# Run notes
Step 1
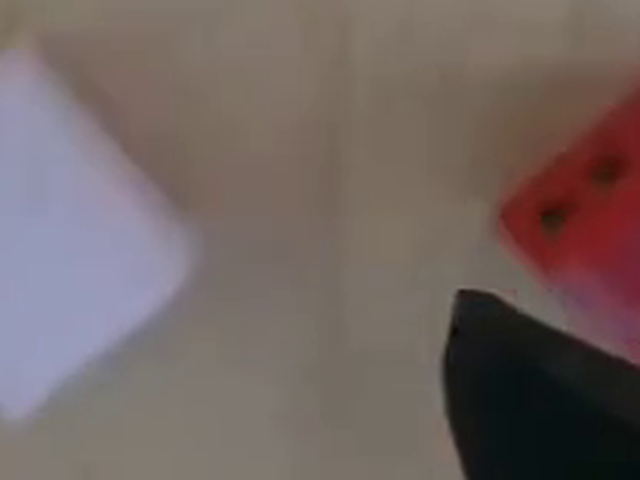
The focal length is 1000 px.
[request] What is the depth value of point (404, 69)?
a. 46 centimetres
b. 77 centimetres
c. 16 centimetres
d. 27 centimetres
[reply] c
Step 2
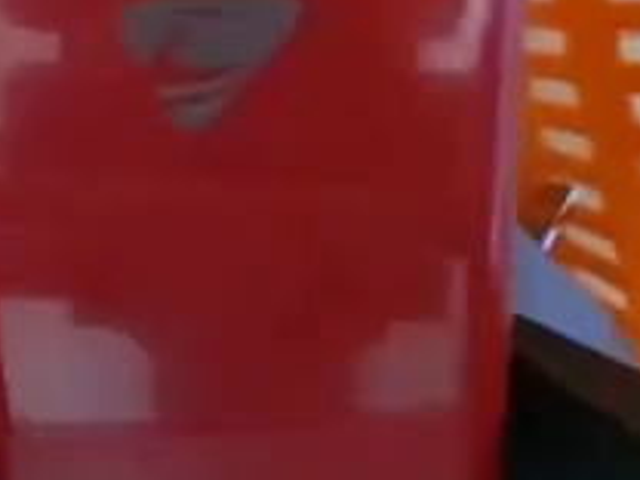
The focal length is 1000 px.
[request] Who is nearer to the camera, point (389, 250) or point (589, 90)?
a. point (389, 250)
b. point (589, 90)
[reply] a
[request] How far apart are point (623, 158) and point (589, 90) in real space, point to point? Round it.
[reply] 1 centimetre
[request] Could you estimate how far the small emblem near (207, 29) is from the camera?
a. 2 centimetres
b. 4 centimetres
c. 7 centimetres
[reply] c
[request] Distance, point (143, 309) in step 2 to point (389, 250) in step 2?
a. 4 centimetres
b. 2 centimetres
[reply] b
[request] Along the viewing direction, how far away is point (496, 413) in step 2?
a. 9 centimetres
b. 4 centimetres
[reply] a
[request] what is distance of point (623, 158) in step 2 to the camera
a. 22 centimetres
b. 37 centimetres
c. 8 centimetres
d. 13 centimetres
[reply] d
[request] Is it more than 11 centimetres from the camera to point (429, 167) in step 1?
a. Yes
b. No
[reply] a
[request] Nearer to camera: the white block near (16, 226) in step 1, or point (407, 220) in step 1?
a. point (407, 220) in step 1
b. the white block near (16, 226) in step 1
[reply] b
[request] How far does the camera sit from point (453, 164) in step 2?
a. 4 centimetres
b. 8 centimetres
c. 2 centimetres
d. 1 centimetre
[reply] b
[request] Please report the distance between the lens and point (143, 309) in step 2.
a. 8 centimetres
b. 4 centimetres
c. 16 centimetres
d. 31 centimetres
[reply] a
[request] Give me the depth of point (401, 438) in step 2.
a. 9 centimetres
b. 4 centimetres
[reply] a
